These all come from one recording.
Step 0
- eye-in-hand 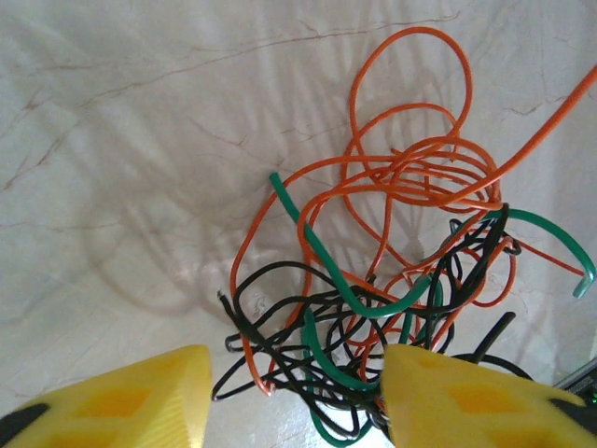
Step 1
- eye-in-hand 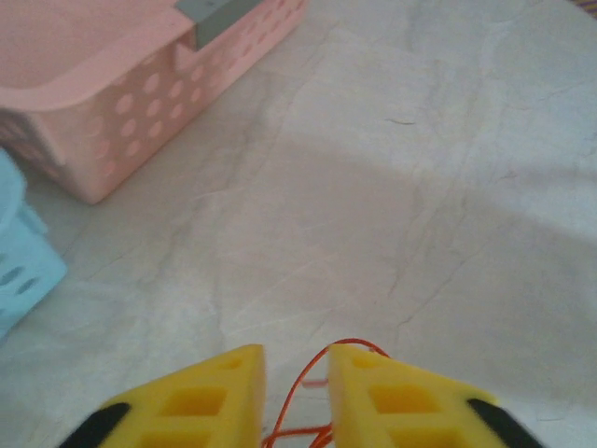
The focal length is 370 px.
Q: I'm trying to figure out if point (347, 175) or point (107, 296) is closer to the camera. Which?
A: point (107, 296)
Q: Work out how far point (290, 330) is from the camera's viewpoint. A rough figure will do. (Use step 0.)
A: 5 inches
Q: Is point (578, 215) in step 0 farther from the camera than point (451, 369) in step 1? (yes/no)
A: yes
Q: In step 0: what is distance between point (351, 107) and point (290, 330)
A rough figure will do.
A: 3 inches
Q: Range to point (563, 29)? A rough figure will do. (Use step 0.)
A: 6 inches
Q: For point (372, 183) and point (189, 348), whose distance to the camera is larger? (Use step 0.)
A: point (372, 183)
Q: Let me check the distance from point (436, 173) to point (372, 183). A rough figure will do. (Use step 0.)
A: 1 inch
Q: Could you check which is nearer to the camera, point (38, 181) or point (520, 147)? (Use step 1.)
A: point (38, 181)
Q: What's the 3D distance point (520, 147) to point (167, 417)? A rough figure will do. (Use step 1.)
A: 11 inches
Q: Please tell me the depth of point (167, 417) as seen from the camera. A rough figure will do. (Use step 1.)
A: 2 inches
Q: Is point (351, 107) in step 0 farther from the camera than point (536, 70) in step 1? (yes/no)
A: no
